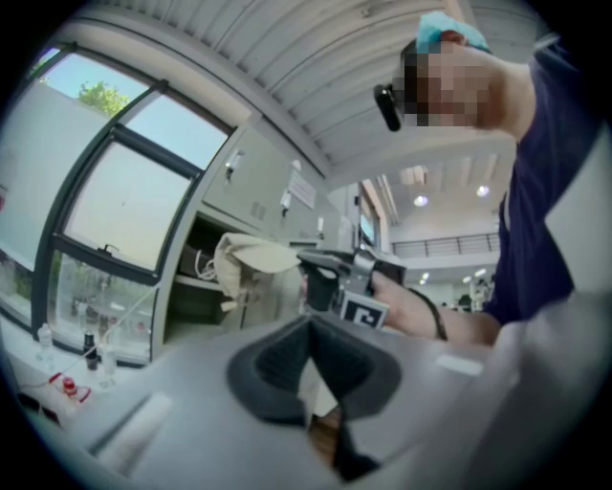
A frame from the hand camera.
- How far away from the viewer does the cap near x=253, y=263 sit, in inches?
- Approx. 10in
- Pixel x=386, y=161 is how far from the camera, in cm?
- Approx. 135cm
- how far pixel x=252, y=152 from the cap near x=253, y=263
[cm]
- Approx. 53cm
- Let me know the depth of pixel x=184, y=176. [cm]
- Approx. 84cm
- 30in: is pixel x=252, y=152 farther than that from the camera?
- No
